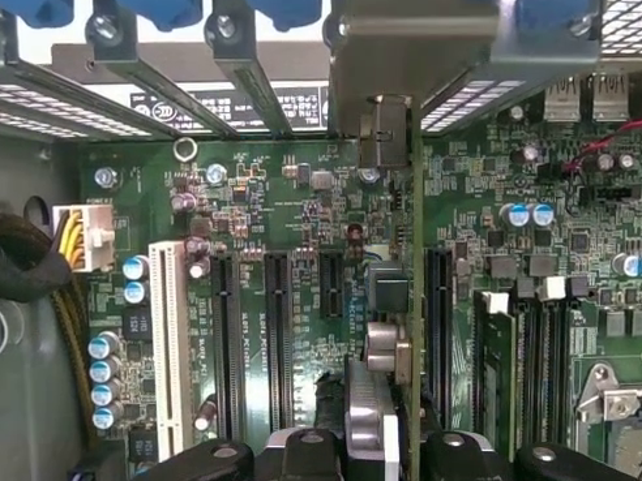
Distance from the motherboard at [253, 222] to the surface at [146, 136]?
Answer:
1.9 in.
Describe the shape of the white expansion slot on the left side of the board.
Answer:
It is a long, narrow rectangle.
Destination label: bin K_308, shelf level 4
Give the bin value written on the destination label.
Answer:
K_308
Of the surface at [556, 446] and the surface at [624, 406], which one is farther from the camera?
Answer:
The surface at [624, 406].
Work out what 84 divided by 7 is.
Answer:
84 divided by 7 is 12.
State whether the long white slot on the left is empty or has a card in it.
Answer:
Empty
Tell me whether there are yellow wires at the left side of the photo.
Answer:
Yes, yellow wires run into a connector on the left.
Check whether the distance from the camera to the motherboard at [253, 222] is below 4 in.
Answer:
No.
